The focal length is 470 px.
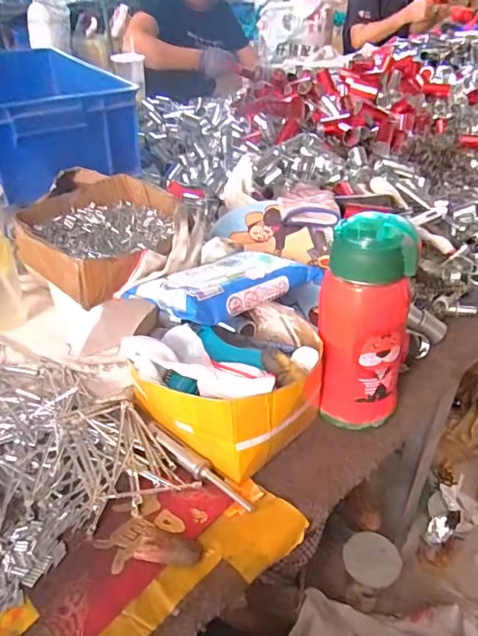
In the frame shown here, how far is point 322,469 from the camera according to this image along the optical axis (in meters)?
0.436

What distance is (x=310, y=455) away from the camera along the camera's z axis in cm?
45.2

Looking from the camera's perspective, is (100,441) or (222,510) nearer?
(222,510)

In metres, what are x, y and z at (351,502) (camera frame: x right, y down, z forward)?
(0.198, 0.324, 0.833)

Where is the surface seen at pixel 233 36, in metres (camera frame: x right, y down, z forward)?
(-0.021, -1.094, 1.844)

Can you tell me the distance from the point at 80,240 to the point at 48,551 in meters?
0.343

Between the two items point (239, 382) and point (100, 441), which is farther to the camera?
point (100, 441)

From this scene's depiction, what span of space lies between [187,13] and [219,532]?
1850mm

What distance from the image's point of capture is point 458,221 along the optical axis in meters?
0.739

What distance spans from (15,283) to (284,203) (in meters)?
0.366

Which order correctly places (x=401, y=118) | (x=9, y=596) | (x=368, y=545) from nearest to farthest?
(x=9, y=596) → (x=368, y=545) → (x=401, y=118)

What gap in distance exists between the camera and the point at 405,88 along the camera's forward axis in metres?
1.163

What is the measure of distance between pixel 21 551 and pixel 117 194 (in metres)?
0.437

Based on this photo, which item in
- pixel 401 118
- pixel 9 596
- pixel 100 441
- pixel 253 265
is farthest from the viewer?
pixel 401 118

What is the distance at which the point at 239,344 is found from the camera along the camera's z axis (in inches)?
17.37

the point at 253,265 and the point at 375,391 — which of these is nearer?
the point at 375,391

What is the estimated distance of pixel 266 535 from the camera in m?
0.387

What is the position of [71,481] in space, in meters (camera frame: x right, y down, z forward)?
(-0.152, 0.148, 0.430)

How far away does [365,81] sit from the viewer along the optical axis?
3.747 ft

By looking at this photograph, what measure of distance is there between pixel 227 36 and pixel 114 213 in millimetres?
1539

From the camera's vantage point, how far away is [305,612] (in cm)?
72.2

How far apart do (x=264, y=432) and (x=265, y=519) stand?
0.235ft

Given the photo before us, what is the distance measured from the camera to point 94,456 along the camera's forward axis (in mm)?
444
